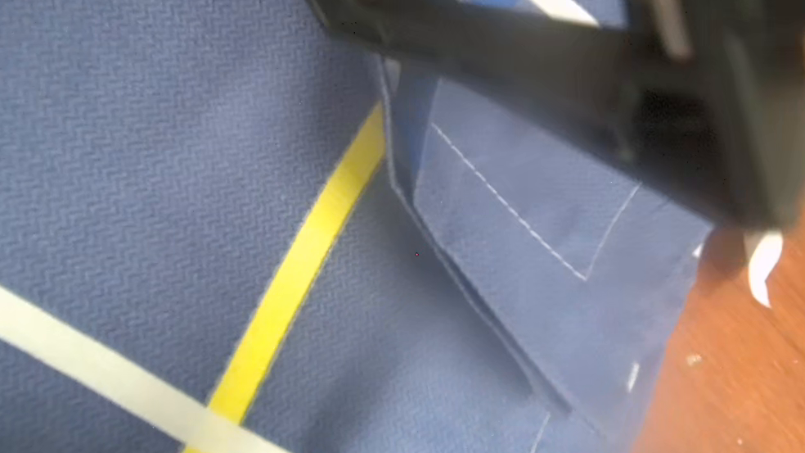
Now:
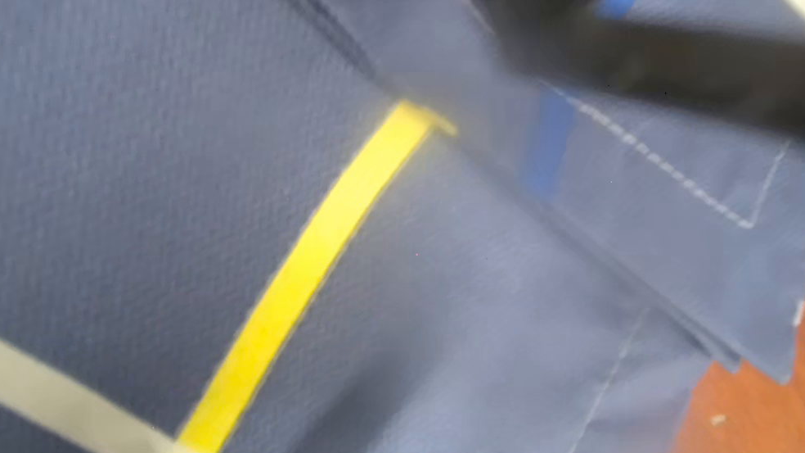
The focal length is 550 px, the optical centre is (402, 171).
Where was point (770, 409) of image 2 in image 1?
[748, 348]
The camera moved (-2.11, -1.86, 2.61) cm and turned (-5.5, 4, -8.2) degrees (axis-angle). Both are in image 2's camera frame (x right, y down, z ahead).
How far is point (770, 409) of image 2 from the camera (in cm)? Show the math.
Same point in image 1: (748, 348)
Lens distortion: small, but non-square pixels can throw off triangulation
Depth ≈ 18.0 cm
